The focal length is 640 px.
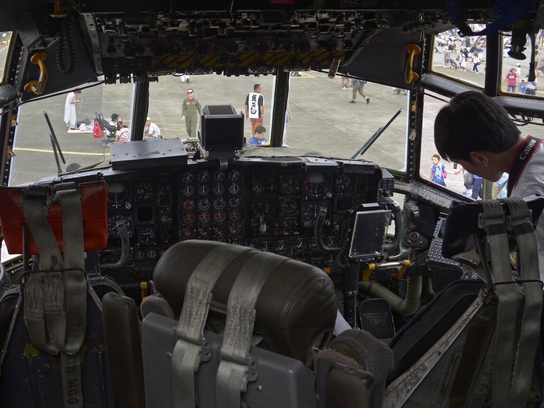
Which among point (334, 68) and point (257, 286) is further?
point (334, 68)

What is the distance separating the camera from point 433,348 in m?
1.57

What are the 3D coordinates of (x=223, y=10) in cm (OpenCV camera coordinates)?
(-23, -89, 298)

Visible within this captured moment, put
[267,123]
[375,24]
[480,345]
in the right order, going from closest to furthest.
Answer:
[480,345] < [375,24] < [267,123]

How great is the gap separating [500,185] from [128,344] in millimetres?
3696

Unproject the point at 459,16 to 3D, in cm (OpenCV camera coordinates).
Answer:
(93, -94, 332)

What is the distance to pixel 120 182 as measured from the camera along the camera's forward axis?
13.0 feet

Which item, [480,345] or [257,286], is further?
[480,345]

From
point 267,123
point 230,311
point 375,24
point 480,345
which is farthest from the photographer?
point 267,123

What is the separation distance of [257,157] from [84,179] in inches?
46.0

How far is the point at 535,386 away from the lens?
1649mm

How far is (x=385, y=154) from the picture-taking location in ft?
16.5

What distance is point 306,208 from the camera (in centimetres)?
436

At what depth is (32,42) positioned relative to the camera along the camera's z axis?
3612 millimetres

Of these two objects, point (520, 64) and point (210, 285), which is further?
point (520, 64)

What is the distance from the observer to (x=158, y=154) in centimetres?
398

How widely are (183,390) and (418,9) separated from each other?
252 cm

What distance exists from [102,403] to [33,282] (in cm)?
44

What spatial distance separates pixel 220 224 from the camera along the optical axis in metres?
4.25

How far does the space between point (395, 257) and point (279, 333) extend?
3.37 m

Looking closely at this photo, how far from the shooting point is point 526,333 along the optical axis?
5.08 ft

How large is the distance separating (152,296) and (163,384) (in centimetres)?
19

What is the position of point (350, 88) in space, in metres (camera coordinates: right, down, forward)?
(0.72, -1.07, 6.05)
